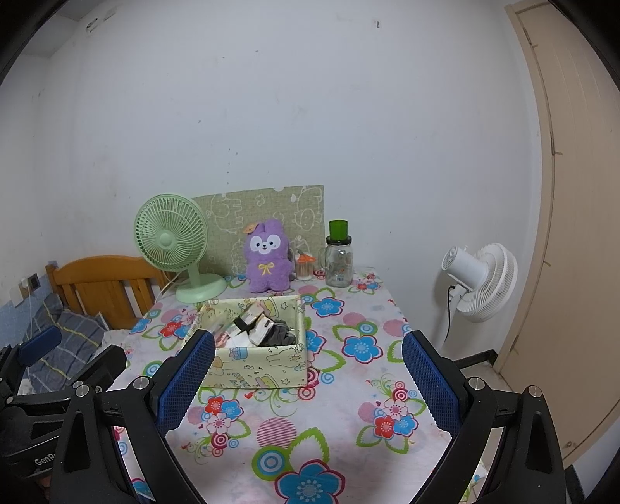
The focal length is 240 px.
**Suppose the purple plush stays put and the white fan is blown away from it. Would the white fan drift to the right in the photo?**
yes

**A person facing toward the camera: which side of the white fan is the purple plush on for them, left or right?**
right

